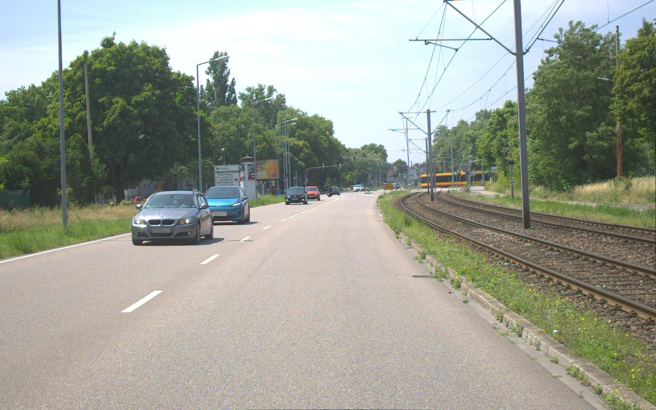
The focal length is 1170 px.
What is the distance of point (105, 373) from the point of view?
9.44 m

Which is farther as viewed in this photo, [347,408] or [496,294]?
[496,294]

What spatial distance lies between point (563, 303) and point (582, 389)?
4.96 meters

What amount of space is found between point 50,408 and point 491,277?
10.3 m

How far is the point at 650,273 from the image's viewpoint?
1870 cm

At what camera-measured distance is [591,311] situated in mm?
12947

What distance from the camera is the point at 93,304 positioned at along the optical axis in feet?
48.3

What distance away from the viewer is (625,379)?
8.81 meters

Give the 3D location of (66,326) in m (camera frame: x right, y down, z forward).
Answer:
(-2.76, 1.33, 12.45)

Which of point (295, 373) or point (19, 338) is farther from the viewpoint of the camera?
point (19, 338)

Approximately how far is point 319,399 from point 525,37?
29368 mm

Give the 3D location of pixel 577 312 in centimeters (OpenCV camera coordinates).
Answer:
(271, 119, 1260)

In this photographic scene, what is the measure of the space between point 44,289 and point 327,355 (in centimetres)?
767

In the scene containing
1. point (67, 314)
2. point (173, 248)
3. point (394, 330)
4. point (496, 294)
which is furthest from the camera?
point (173, 248)

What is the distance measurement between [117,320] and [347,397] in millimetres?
5211

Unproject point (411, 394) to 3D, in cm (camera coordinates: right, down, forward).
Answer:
(62, 138, 842)

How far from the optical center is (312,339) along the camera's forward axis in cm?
1143

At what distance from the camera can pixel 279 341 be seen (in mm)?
11311

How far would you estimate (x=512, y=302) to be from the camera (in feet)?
46.5

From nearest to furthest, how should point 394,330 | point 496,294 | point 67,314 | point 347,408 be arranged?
point 347,408
point 394,330
point 67,314
point 496,294

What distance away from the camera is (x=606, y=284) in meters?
17.0

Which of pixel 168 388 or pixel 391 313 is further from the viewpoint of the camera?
pixel 391 313

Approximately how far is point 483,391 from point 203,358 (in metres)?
2.68
